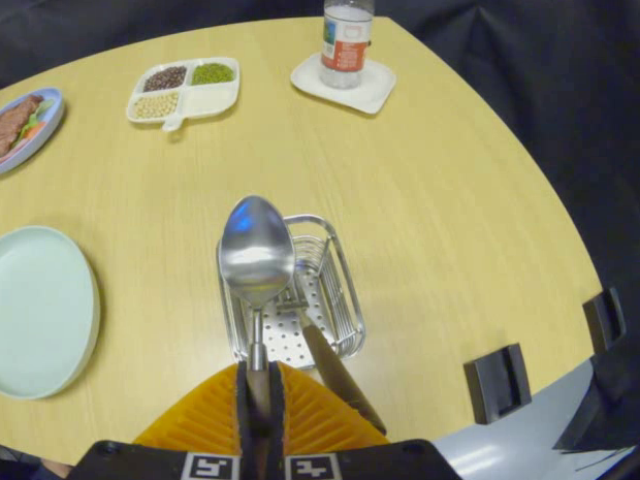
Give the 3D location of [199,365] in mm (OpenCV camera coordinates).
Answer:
(-95, 121, 243)

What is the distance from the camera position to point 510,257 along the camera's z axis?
316 millimetres

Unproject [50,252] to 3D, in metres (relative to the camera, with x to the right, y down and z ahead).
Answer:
(-0.277, 0.020, 0.262)

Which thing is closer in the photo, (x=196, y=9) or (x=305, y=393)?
(x=305, y=393)

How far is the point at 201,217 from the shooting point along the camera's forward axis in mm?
314

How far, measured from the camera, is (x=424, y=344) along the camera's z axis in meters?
0.27

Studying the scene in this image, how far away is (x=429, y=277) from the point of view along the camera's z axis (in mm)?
299

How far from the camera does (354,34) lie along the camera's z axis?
0.33 m

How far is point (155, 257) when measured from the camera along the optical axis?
288 millimetres

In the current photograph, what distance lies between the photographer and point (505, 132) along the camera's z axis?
0.41 meters

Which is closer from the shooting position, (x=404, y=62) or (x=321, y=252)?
(x=321, y=252)

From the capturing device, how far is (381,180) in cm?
35.2

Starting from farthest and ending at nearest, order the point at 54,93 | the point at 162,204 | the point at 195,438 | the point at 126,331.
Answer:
the point at 54,93 → the point at 162,204 → the point at 126,331 → the point at 195,438

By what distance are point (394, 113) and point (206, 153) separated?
0.828 feet

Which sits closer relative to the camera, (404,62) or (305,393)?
(305,393)

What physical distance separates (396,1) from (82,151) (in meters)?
0.83

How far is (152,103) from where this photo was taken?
37.6cm

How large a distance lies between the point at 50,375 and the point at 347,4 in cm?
54.6

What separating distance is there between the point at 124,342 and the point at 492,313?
13.42 inches

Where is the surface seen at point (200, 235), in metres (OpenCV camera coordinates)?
(-0.113, -0.004, 0.304)

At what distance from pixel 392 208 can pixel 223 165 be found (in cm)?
19.0

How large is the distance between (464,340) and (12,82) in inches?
43.53

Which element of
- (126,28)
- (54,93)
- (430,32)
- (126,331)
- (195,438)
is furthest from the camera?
(430,32)
